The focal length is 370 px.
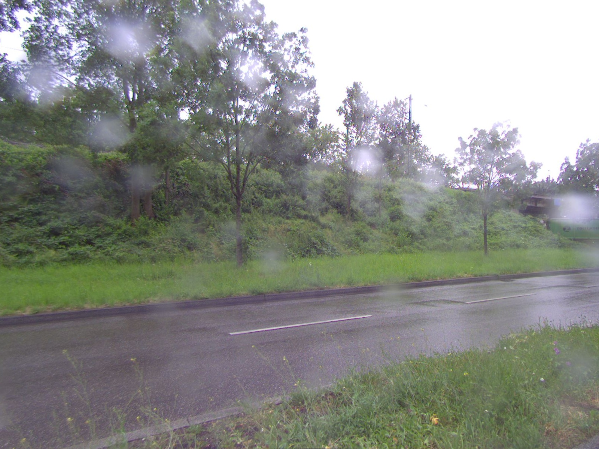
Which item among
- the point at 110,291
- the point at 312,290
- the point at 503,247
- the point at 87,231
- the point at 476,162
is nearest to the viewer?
the point at 110,291

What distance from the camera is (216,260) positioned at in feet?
47.2

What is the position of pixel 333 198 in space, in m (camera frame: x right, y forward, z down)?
(2.29, 24.60, -1.68)

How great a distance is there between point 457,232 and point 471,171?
725 centimetres

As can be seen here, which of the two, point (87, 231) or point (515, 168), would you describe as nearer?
point (87, 231)

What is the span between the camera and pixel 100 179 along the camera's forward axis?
18828mm

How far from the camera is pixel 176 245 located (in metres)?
16.1

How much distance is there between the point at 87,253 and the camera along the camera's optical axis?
44.9 ft

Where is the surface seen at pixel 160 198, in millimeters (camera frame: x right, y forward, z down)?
(-7043, 19032, -1243)

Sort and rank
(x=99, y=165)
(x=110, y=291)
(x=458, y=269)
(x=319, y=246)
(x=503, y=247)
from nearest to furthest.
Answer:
(x=110, y=291) < (x=458, y=269) < (x=319, y=246) < (x=99, y=165) < (x=503, y=247)

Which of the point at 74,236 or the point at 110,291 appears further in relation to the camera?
the point at 74,236

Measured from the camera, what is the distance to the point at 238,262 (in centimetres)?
1381

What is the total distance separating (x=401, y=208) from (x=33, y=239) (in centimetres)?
2089

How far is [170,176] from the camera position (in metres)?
19.7

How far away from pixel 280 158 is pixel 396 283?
547 centimetres

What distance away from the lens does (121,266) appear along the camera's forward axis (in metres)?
13.0

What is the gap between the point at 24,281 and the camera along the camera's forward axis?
392 inches

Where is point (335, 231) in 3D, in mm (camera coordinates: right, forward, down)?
(2035, 20438, 386)

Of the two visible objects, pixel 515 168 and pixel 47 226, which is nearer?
pixel 47 226

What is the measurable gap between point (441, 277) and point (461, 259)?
17.2 feet

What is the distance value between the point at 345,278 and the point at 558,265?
1235 centimetres

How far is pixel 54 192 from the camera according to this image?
17.4 metres

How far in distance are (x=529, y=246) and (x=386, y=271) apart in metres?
18.7
